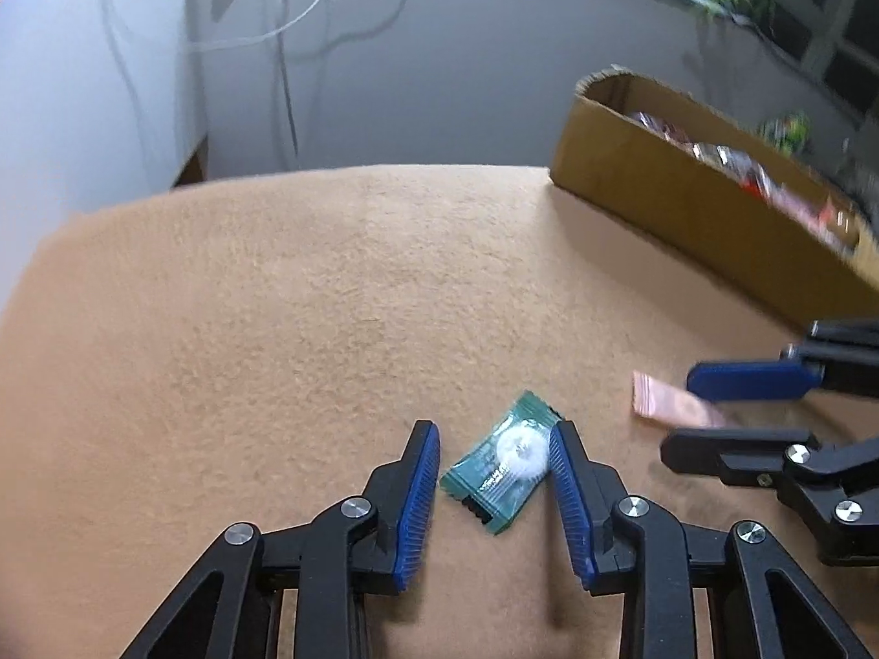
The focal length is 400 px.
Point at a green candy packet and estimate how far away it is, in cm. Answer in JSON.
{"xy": [497, 476], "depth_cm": 11.7}
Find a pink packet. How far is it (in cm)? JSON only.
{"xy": [662, 403], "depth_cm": 14.9}
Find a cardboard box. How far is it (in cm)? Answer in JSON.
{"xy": [626, 169], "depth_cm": 20.1}
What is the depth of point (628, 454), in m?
0.14
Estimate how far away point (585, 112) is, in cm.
19.1
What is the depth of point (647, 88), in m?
0.29
